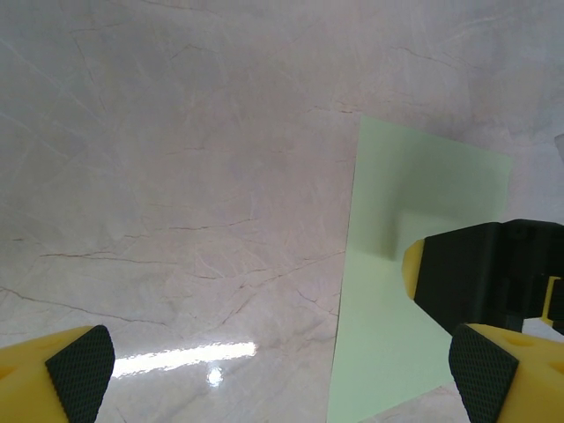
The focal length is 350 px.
[request] How far does the camera sit from point (221,14)?
[reply] 148 mm
[request] What is the Euclidean distance between point (521,79) and point (109,349)?
[reply] 371 mm
[request] i need the depth for point (270,192)
[reply] 172 mm
